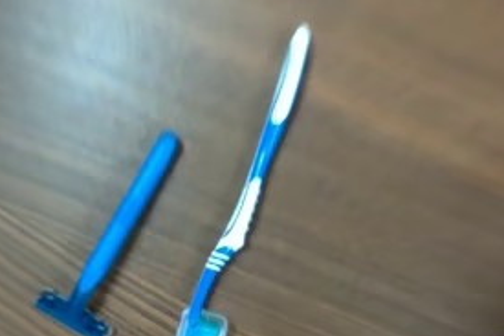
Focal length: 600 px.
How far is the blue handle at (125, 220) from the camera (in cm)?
30.3
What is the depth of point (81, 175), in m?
0.318
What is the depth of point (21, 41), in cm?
32.6
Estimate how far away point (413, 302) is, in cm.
29.6
